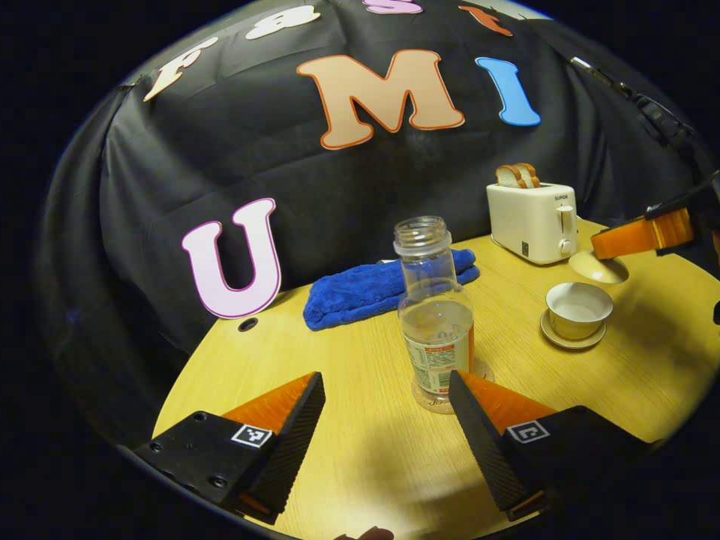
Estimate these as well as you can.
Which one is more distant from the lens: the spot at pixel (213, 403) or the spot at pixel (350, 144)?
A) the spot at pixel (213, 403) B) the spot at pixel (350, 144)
B
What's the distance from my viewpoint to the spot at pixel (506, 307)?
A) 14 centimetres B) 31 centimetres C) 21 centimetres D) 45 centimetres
B
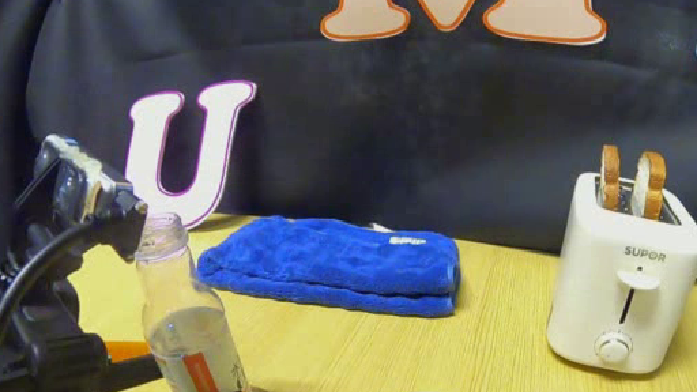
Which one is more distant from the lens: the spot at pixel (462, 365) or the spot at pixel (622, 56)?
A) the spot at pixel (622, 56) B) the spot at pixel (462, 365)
A
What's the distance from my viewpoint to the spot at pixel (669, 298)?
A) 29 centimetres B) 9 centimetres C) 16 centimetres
A
